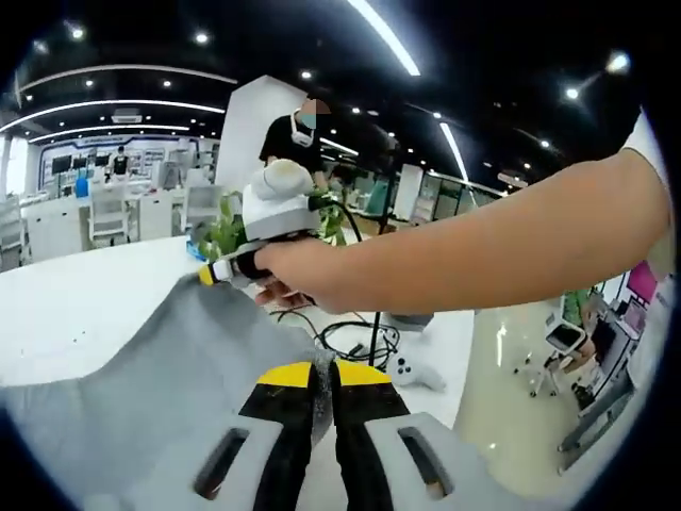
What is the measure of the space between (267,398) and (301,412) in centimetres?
1.6

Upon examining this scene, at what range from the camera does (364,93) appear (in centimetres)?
296.7

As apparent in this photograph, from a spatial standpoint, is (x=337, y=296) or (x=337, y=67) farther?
(x=337, y=67)

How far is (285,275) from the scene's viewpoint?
0.632ft

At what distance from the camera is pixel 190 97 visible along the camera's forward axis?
3090 millimetres

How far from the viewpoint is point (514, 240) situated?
9.8 centimetres

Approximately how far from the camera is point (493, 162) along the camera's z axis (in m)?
4.060

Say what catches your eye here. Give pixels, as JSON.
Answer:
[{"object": "grey towel", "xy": [161, 384]}]

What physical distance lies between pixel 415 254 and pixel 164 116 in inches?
259.15

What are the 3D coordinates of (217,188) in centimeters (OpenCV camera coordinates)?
(-142.0, -86.5, 244.7)

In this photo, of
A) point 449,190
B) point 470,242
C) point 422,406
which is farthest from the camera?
point 449,190

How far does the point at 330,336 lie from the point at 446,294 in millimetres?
409

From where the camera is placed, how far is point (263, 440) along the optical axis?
48 mm

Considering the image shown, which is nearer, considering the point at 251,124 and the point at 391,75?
the point at 391,75

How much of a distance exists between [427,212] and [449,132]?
9.008ft

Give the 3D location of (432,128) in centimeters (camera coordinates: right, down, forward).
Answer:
(196.0, -255.4, 356.5)

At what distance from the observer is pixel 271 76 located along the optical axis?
8.694 feet

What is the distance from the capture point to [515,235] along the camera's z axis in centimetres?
9.8
